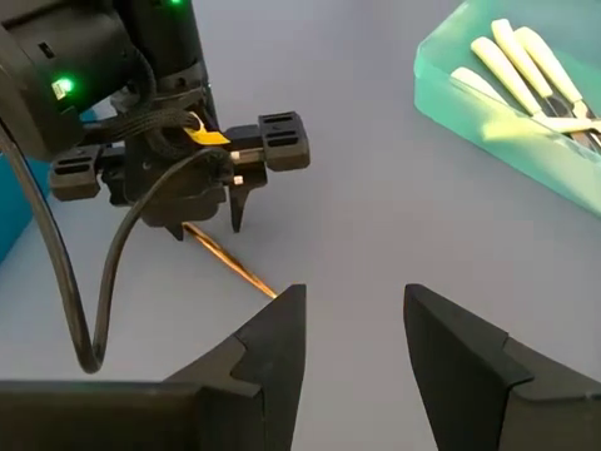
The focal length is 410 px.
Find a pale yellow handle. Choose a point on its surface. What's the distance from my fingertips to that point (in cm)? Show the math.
Where the fingertips would meet: pixel (354, 300), depth ~ 11.0 cm
Pale yellow handle: pixel (486, 50), depth ~ 44.3 cm
Forward = object depth - fingertip depth = 44.3 - 11.0 = 33.3 cm
Right of the fingertips ~ 17.7 cm
Down from the fingertips ~ -21.6 cm
Straight-line distance = sqrt(forward**2 + right**2 + down**2) = sqrt(33.3**2 + 17.7**2 + (-21.6)**2) = 43.5 cm
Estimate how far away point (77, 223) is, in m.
0.390
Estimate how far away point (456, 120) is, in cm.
40.3
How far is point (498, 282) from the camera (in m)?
0.361
